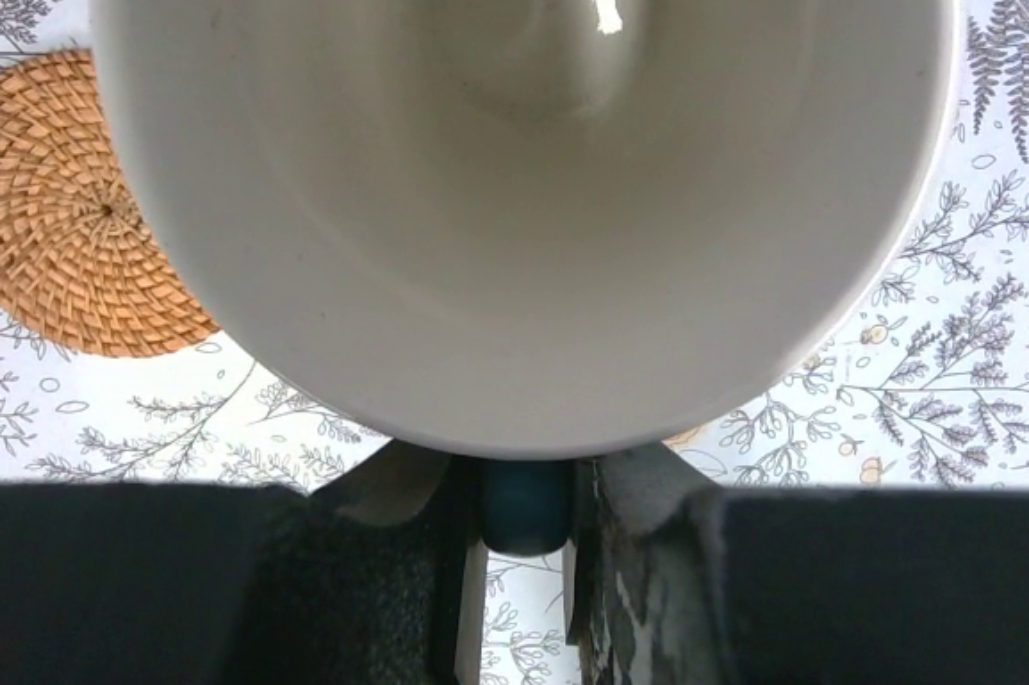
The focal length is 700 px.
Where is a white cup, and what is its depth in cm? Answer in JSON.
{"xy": [530, 143], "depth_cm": 13.2}
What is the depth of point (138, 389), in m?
0.262
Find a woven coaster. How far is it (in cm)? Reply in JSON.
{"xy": [54, 241], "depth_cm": 23.9}
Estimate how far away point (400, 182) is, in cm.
10.7
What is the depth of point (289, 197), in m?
0.089
